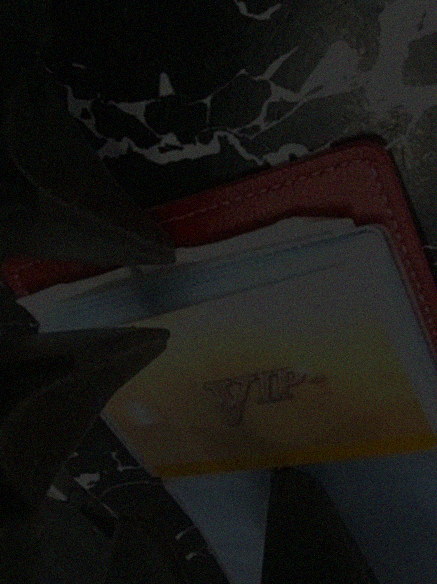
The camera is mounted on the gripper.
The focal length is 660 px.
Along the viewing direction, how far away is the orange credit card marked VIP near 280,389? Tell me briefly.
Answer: Looks like 0.158 meters.
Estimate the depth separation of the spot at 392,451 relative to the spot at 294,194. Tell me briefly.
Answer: 0.029 meters farther.
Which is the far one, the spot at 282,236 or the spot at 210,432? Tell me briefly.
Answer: Farther: the spot at 210,432
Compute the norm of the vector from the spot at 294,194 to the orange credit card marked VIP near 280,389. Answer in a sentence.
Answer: I'd say 0.051 meters.
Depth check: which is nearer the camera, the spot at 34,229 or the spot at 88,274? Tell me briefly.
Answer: The spot at 34,229, I think.
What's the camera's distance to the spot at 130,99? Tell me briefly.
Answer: About 0.133 meters.
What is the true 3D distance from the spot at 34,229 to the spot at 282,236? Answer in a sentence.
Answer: My estimate is 0.053 meters.
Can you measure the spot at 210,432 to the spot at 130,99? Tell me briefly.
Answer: Looks like 0.090 meters.
